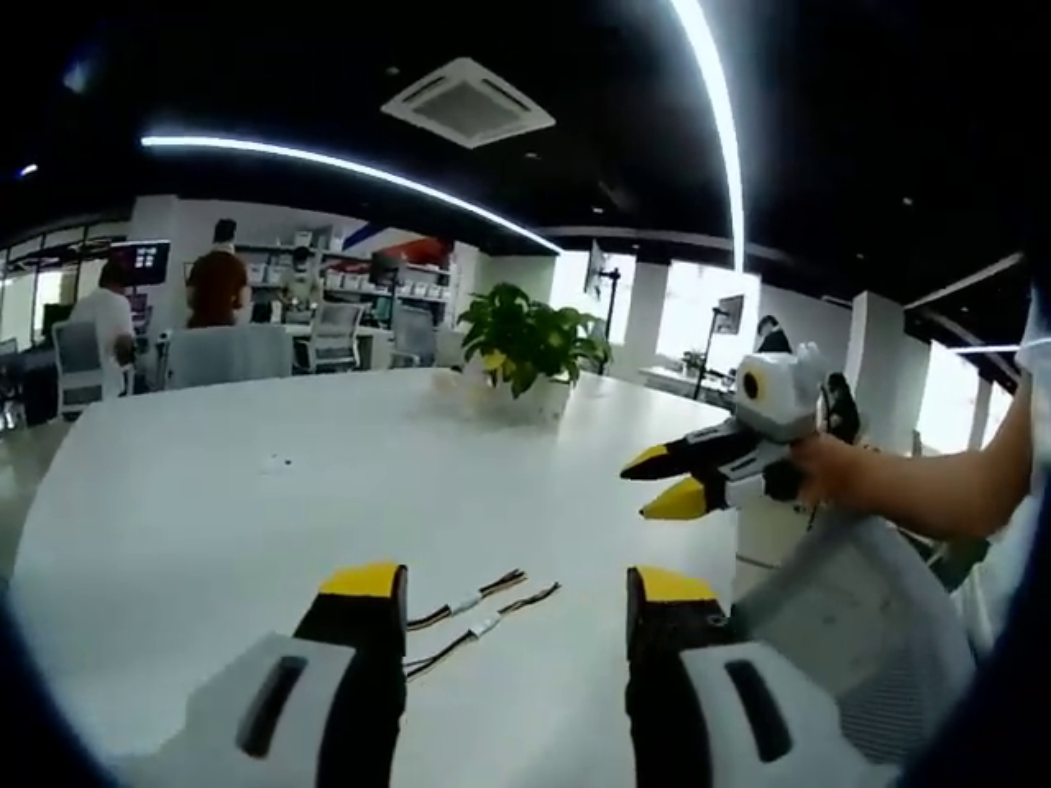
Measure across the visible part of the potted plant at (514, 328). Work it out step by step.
Physical size: about 33.9 cm
Edges: (475, 294), (575, 382)
Apparent size = sqrt((575 - 475)^2 + (382 - 294)^2) = 133 px
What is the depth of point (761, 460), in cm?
22.5
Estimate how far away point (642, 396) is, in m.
1.609
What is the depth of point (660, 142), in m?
2.270
